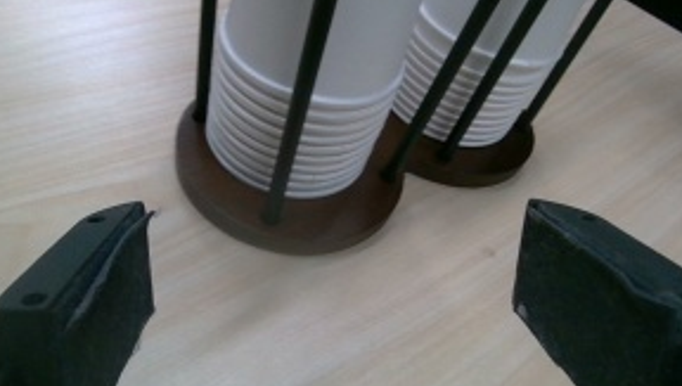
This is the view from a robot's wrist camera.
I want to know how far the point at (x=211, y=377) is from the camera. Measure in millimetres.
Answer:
approximately 169 millimetres
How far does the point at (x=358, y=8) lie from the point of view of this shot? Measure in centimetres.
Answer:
approximately 16.2 centimetres
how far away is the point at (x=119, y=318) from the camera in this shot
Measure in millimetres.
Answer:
approximately 81 millimetres
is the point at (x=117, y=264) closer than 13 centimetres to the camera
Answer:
yep
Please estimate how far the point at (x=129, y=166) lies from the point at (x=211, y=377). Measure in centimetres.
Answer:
approximately 10.2 centimetres
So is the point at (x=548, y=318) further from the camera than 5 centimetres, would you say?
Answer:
yep
